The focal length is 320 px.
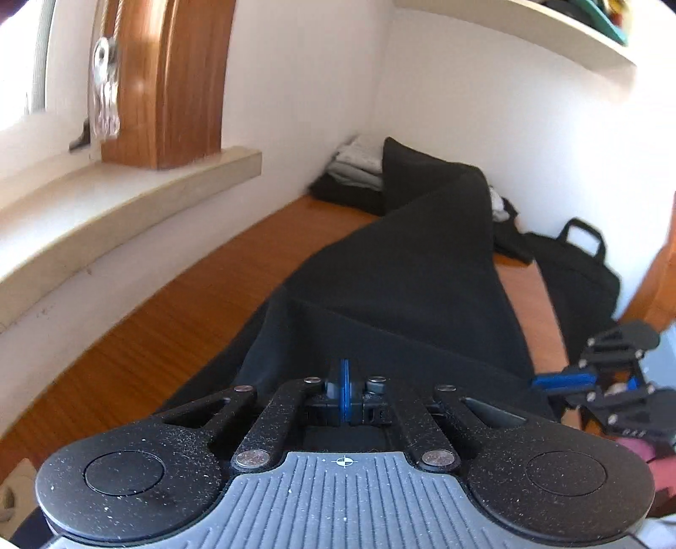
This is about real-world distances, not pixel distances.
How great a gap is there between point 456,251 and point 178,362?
34.8 centimetres

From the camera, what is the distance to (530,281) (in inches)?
16.55

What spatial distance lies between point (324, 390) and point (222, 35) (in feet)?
0.93

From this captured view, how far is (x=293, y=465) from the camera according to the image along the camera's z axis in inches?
2.38

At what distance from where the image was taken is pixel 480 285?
352 mm

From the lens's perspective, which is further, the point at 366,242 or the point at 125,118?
the point at 366,242

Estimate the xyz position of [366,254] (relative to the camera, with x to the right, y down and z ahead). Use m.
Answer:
(0.024, -0.040, 0.363)

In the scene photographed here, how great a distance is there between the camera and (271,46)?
10.86 inches

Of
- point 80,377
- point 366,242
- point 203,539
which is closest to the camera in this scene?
point 203,539

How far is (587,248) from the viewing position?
696mm

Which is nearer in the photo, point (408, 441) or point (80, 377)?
point (408, 441)

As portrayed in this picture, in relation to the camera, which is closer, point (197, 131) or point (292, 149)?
point (197, 131)

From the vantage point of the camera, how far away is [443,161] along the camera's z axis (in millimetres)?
550

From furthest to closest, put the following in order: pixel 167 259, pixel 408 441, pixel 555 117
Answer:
pixel 555 117
pixel 167 259
pixel 408 441

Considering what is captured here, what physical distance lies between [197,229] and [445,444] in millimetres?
306

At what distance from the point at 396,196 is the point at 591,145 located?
58.7 centimetres

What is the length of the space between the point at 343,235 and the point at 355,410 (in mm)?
351

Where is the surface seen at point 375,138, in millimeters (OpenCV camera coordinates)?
(64, -316, 614)

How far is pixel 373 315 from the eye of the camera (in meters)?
0.28

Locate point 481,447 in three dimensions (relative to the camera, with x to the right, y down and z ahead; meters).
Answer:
(0.032, 0.038, 0.063)

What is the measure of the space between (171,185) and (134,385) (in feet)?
0.49

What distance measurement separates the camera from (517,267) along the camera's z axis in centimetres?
44.9

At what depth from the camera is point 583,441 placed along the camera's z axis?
2.16 inches
